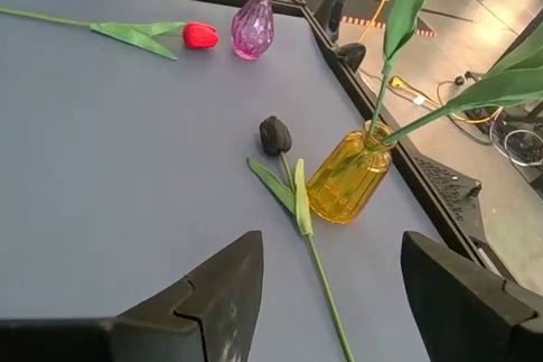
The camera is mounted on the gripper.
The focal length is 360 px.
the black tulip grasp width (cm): 3.4
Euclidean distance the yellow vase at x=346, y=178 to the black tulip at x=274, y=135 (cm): 10.0
